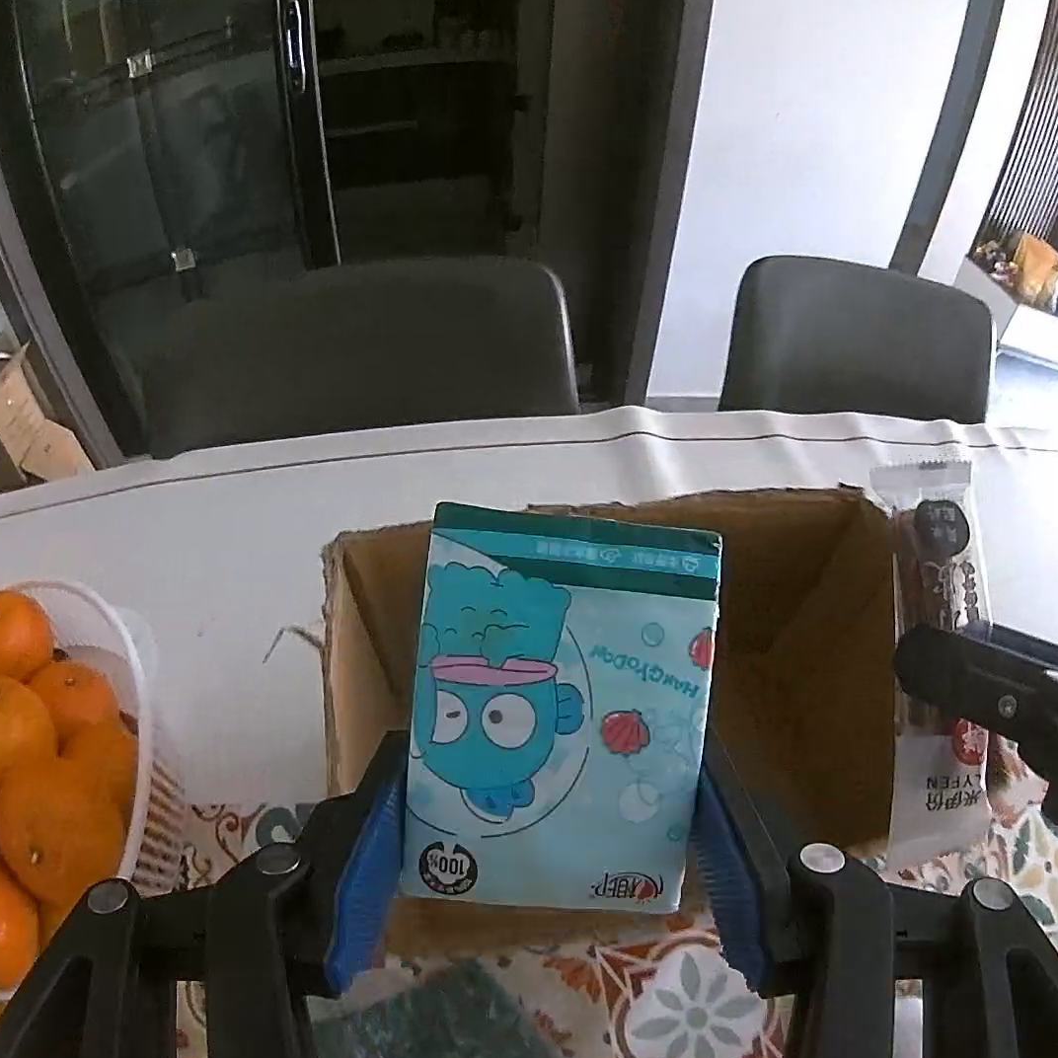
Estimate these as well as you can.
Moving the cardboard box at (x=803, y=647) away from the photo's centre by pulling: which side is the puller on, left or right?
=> right
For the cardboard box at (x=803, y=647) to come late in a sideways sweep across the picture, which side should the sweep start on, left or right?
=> left
